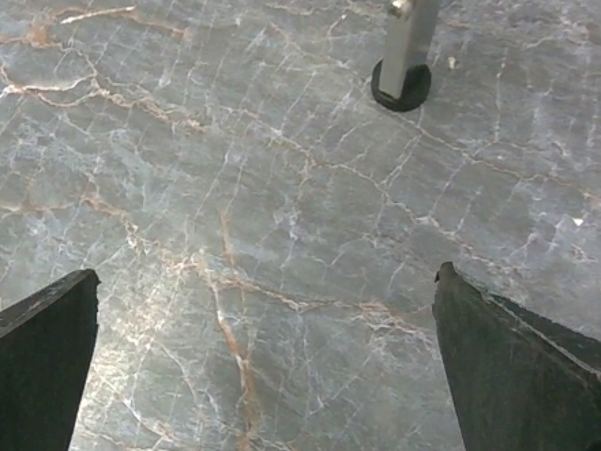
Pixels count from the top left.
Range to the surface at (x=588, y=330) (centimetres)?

21.2 cm from the camera.

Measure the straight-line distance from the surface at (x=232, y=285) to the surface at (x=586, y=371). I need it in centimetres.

It's about 15.1 cm.

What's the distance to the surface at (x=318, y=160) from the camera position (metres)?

The surface at (x=318, y=160) sits about 0.233 m away.

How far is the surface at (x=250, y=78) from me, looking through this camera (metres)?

That's 0.245 m.

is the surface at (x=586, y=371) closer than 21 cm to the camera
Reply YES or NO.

YES

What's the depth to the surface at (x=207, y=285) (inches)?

8.7 in, roughly.

